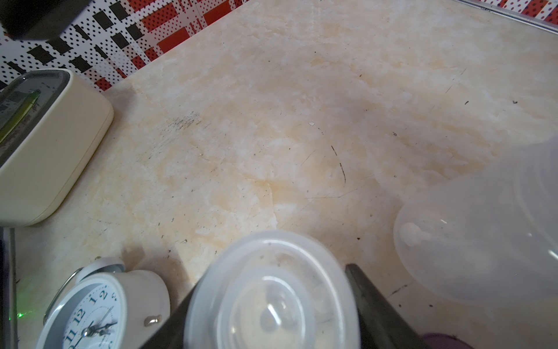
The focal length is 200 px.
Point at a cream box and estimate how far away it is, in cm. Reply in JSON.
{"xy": [60, 144], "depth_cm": 25.0}
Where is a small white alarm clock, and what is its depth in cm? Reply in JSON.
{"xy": [91, 317], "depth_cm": 15.8}
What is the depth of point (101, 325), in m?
0.153
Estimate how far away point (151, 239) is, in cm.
22.1
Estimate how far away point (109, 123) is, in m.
0.308
